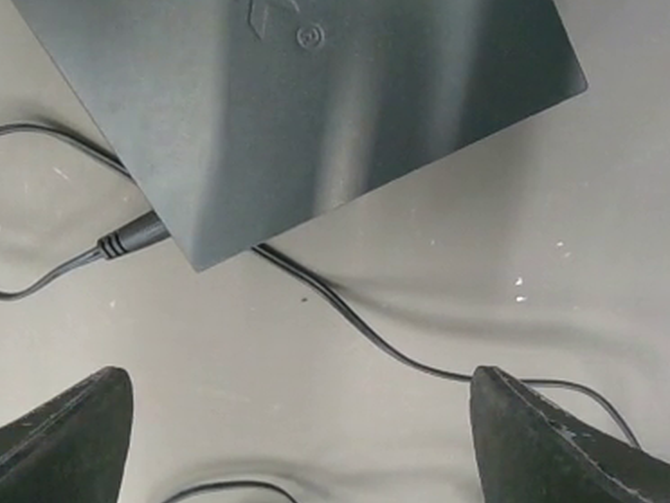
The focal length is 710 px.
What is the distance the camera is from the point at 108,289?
0.706 ft

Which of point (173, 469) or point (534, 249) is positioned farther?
point (173, 469)

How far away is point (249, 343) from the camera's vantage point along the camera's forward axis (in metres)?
0.22

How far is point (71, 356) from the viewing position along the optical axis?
9.02 inches

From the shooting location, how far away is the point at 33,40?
0.18 meters

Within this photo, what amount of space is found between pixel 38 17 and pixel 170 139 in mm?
38

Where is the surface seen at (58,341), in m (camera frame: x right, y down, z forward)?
(-0.091, 0.030, 0.228)

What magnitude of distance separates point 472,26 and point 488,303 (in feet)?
0.27

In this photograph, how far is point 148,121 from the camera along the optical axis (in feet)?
0.53

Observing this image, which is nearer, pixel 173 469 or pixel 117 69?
pixel 117 69

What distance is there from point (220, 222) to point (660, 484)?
112mm

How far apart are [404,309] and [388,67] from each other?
0.258 ft

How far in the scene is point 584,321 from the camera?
7.80 inches

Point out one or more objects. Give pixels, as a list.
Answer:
- thin black wire (8, 296)

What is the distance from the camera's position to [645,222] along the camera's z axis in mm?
183

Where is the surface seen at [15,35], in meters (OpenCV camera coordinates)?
(-0.083, -0.056, 0.183)

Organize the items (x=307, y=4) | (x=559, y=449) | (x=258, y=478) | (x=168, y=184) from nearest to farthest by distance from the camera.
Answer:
(x=559, y=449) < (x=307, y=4) < (x=168, y=184) < (x=258, y=478)

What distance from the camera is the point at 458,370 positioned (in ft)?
0.69
